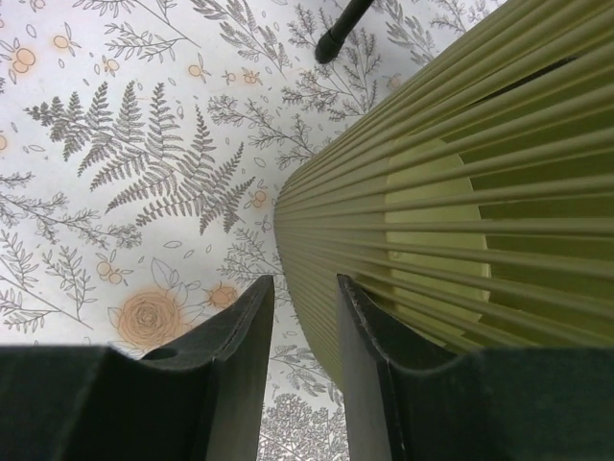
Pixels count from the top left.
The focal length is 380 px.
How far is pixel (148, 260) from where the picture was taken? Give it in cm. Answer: 27.6 cm or so.
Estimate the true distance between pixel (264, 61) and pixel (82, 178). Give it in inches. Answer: About 6.4 in, straight-line.
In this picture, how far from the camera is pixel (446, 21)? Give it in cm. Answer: Depth: 35.5 cm.
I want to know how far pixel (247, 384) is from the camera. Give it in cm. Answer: I'd estimate 8.9 cm.
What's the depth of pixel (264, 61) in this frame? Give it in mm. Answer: It's roughly 300 mm from the lens.
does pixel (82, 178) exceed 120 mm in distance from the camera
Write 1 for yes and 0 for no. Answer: 1
